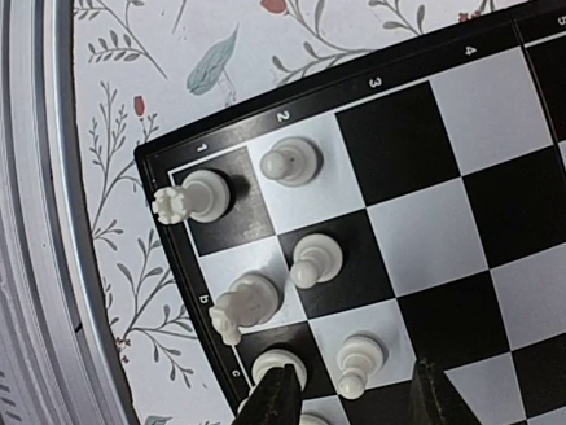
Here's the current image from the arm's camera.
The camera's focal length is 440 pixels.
sideways and vertical correction to aim the gripper at the white pawn at (316, 254)? Use inches. Answer in JSON. Count right and up as positive.
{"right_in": -0.4, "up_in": 0.1}
sideways offset the small black-and-white chequered chessboard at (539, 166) vs gripper
Use inches. Answer in JSON. Use signs: + is right.
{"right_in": 2.3}
Robot, how far forward along the tool axis is the cream-white pawn at (360, 358) from your fingertips? Use inches. Answer in JSON.
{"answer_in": 1.2}
How much up or down, in tool terms, separates the jaws' aim from the small black-and-white chequered chessboard? Use inches. Answer in JSON. Positive means up.
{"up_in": 1.2}
Estimate how much forward motion is left before the fingertips come level with the white pawn at (316, 254). Use inches. Answer in JSON.
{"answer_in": 1.8}
